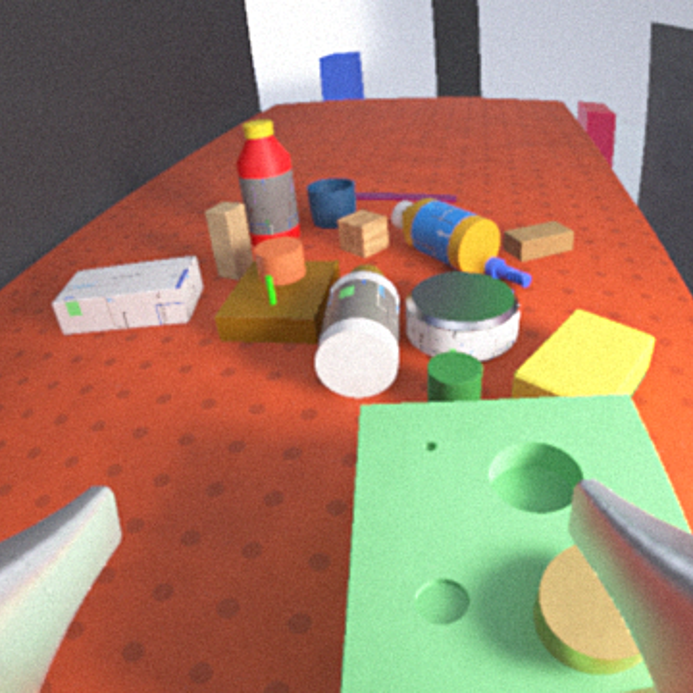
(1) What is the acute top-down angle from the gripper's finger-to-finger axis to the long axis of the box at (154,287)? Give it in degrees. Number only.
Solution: 0
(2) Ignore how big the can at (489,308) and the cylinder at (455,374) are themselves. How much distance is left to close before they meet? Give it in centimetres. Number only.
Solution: 2.2
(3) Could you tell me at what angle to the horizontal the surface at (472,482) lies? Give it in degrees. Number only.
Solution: 0
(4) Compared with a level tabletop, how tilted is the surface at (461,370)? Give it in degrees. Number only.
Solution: 0
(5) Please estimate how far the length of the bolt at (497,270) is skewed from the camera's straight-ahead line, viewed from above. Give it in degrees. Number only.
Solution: 35
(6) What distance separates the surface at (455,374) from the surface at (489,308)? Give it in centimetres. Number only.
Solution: 7.5
